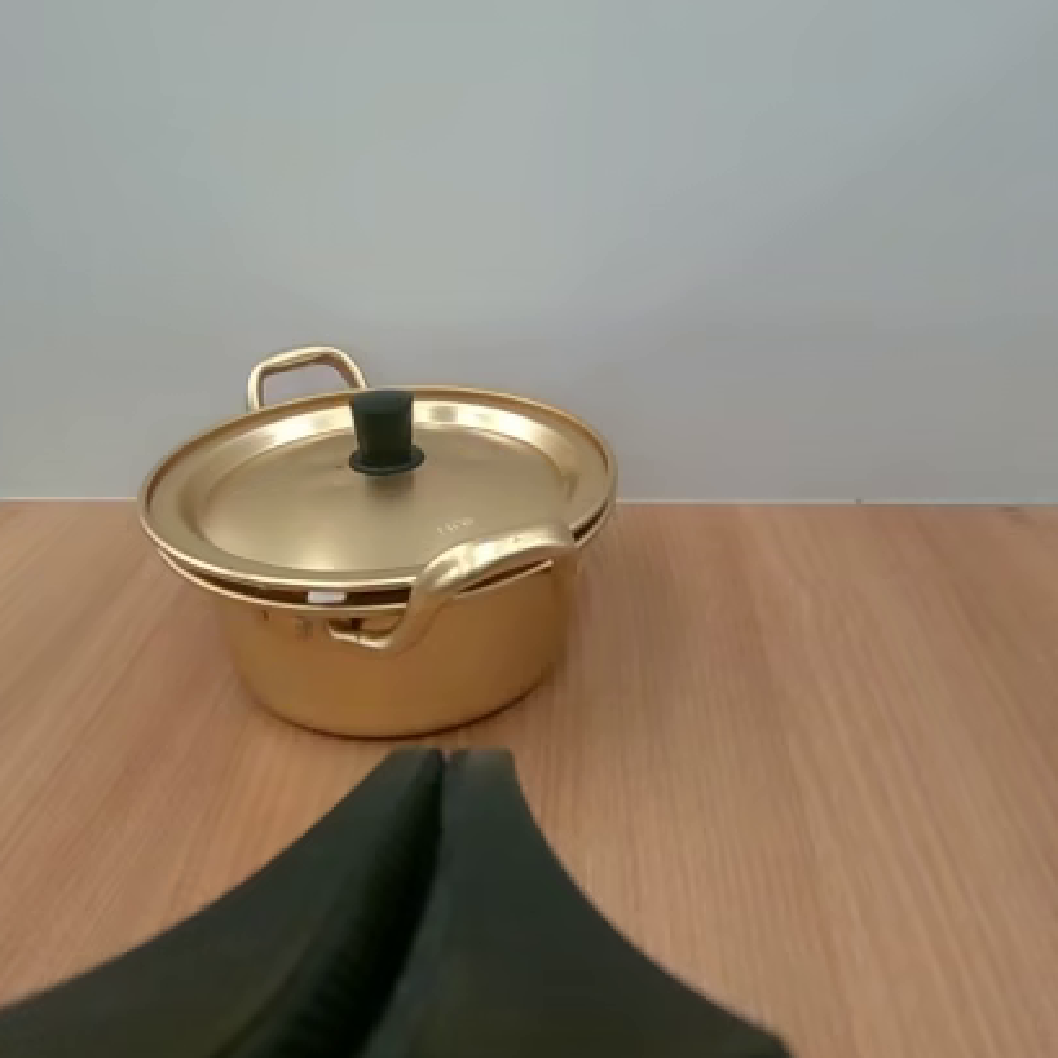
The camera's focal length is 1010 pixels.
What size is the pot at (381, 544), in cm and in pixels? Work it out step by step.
Real size ≈ 15.5 cm
Edge pixels: (143, 492), (571, 603)
Size in pixels = √((571 − 143)² + (603 − 492)²) = 442 px
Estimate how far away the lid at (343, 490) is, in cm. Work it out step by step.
Real size ≈ 16.5 cm
Edge pixels: (143, 490), (611, 490)
Size in pixels = 611 − 143 = 468 px
Distance from the camera = focal length × real size / size in pixels = 1010 × 16.5 / 468 = 35.6 cm
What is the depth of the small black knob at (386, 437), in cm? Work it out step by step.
Real size ≈ 3.0 cm
Edge pixels: (386, 391), (386, 474)
Size in pixels = 474 − 391 = 83 px
Distance from the camera = focal length × real size / size in pixels = 1010 × 3.0 / 83 = 36.5 cm
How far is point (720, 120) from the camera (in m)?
0.414
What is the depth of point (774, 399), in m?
0.476
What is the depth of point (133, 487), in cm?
51.7
